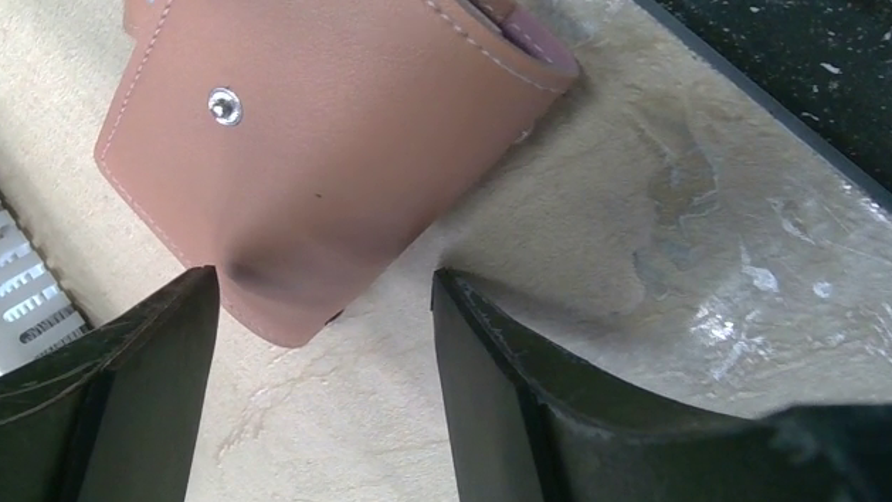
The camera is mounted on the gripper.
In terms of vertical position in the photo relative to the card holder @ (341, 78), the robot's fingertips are further down.
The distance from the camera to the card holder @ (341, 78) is 0.11 m.
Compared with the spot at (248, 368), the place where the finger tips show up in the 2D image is higher.
